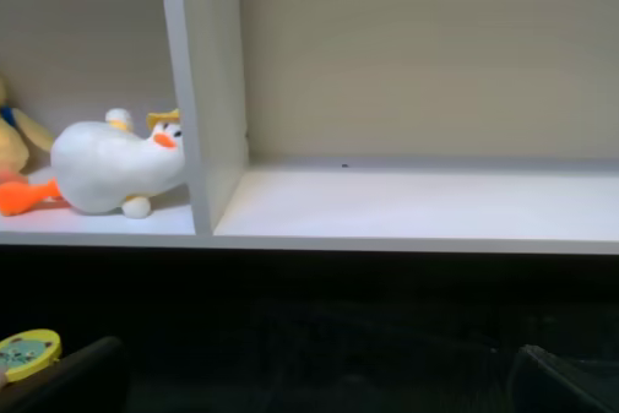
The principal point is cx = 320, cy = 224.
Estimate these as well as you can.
In metres, what is the displacement from the camera's optical center to the cat-faced rattle drum? Use the axes x forward, y left, z up.

(0.294, 0.217, -0.095)

Describe the white duck plush's position with the gripper's fingertips as the reference point: three values x, y, z in metres, camera axes x forward, y left, z up.

(0.200, 0.153, 0.073)

